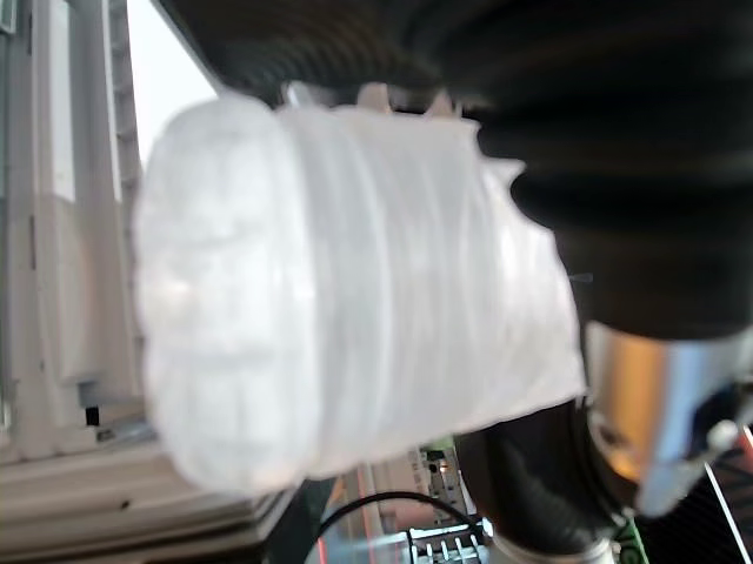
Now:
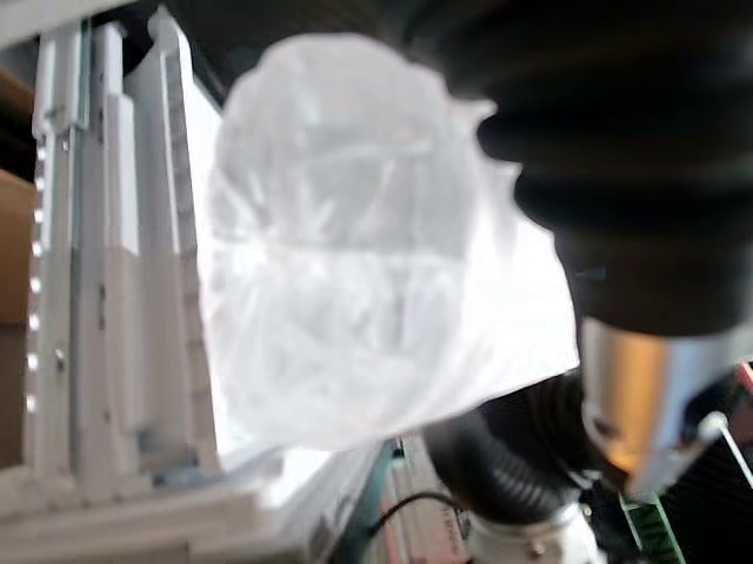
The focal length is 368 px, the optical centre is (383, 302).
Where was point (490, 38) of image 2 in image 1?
on the gripper
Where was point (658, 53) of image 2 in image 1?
on the gripper
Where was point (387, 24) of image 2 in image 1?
on the gripper
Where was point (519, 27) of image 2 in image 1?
on the gripper
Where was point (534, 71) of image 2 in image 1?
on the gripper
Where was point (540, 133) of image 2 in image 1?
on the gripper
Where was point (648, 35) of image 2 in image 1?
on the gripper
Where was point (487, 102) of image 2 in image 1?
on the gripper
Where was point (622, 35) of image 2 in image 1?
on the gripper
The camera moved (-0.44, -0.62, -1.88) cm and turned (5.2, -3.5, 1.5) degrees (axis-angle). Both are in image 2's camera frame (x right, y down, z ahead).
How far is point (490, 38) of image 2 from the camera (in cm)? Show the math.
Same point in image 1: it moves with the camera, so can't triangulate
Depth ≈ 6.4 cm
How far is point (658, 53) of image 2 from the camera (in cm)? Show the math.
Same point in image 1: it moves with the camera, so can't triangulate
Depth ≈ 4.5 cm
